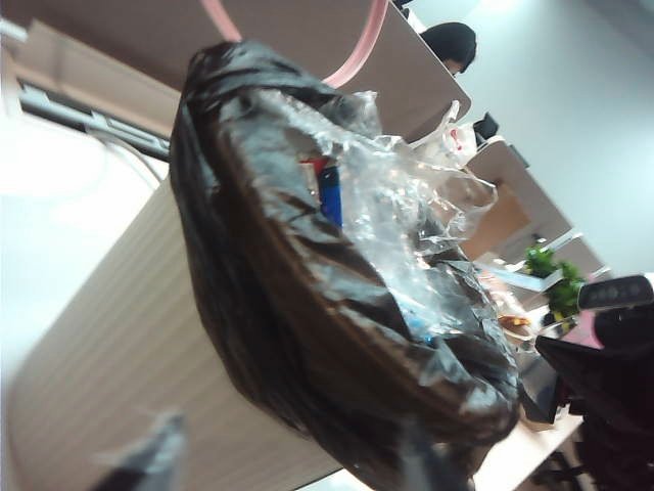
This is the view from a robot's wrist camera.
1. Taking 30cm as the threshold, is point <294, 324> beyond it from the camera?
Nope
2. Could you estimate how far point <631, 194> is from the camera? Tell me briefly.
The estimated depth of point <631, 194> from the camera is 439.4cm.
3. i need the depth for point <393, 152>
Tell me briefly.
From the viewpoint of this photo, point <393, 152> is 29.2cm away.
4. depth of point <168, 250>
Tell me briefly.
The depth of point <168, 250> is 20.9cm.
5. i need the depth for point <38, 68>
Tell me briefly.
From the lens, point <38, 68> is about 54.9cm away.
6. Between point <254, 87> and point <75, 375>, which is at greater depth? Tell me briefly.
Of point <254, 87> and point <75, 375>, the one with the larger depth is point <75, 375>.
